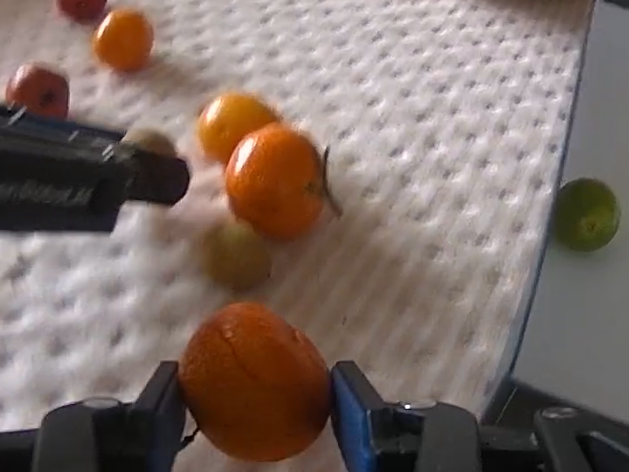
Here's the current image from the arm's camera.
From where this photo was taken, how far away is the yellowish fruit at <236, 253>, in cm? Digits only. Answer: 22.7
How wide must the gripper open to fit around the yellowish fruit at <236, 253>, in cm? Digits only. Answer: 2.8
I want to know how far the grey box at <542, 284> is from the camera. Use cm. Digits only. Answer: 22.4
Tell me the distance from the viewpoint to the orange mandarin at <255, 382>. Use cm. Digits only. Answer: 11.5
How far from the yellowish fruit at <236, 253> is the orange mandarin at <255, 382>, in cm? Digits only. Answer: 11.4
